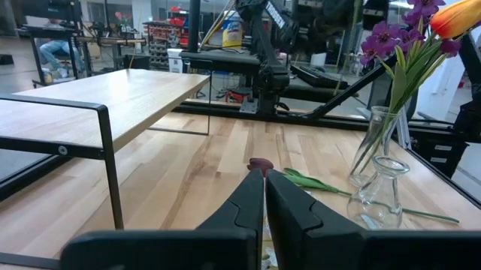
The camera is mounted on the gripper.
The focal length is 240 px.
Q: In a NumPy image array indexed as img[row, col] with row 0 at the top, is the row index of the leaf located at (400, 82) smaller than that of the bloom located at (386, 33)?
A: no
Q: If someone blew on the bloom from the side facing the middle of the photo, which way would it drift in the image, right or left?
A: right
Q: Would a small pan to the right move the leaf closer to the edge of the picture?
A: no
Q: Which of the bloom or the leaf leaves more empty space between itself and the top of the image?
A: the leaf
